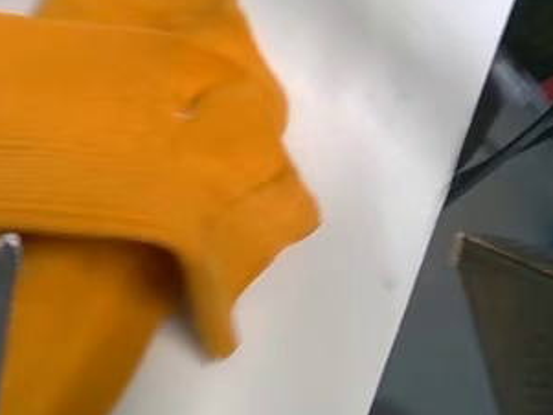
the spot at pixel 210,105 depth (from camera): 223 mm
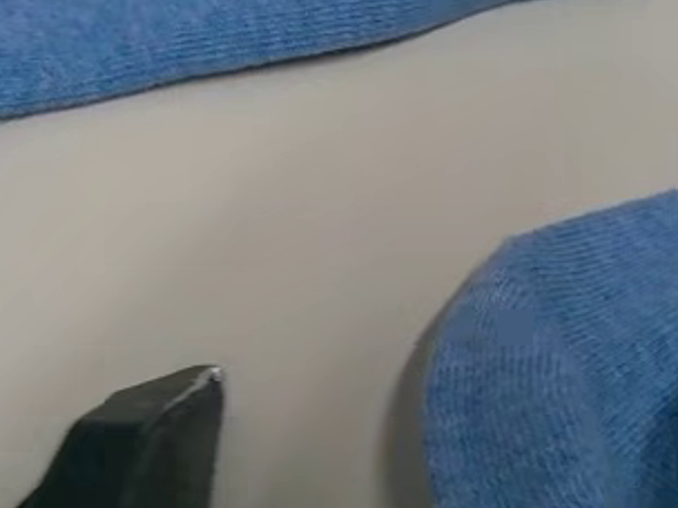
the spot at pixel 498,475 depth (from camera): 82 mm
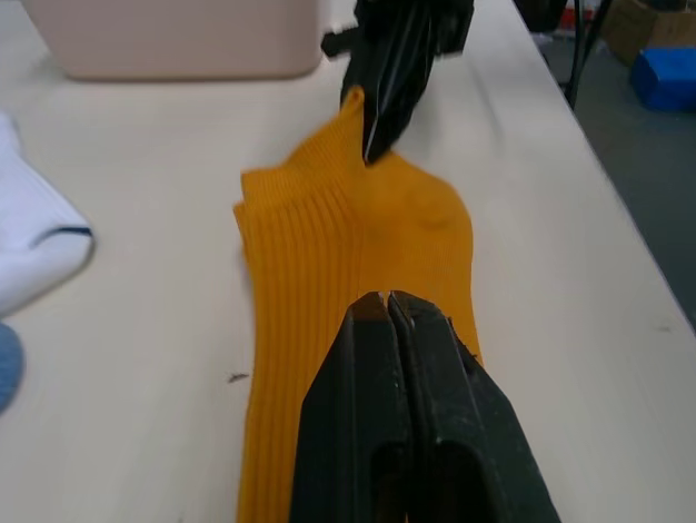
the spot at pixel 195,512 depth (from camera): 120 mm
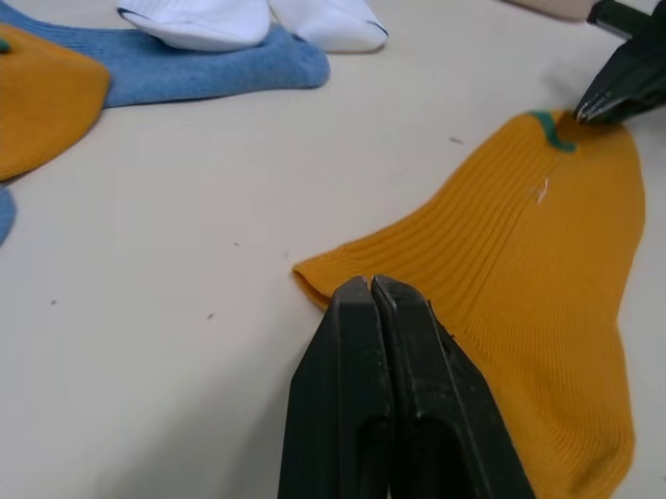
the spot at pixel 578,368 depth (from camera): 111 mm
